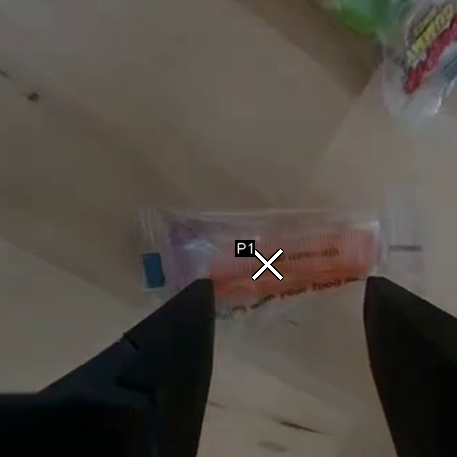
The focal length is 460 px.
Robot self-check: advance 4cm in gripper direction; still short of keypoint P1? no
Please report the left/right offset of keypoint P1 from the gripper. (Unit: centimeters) left: 0.2cm
